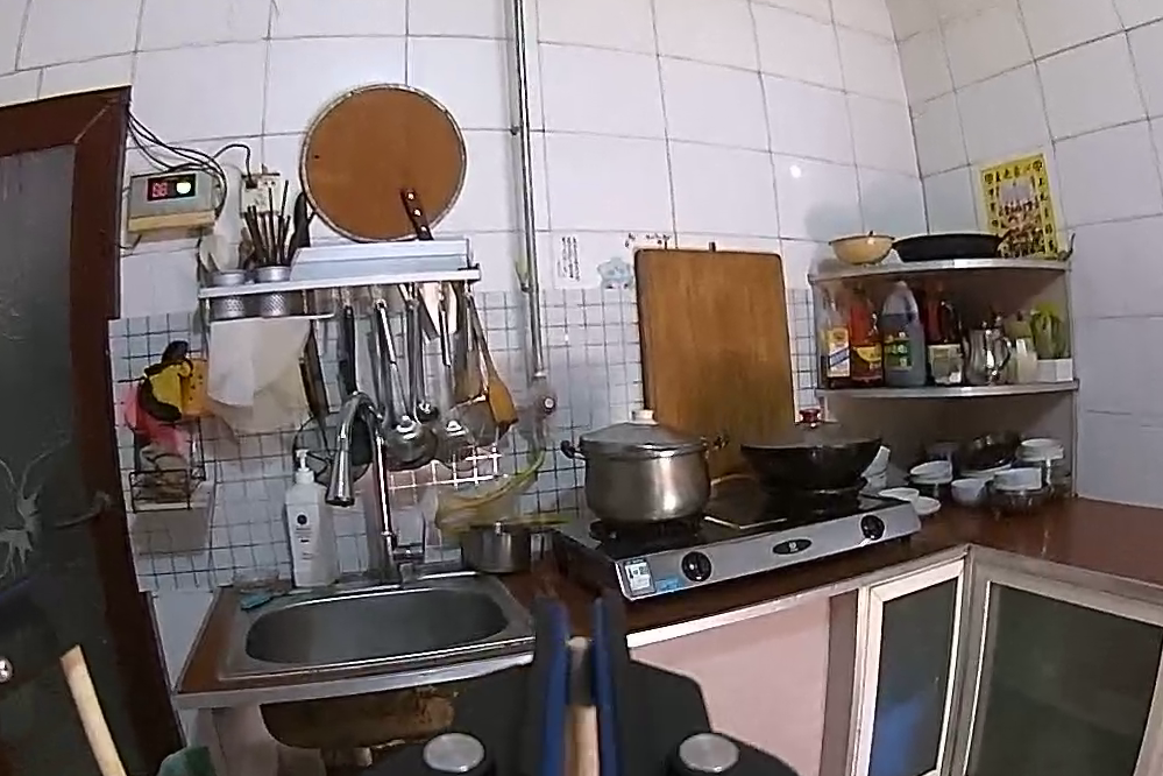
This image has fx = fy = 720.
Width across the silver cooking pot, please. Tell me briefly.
roughly 0.26 metres
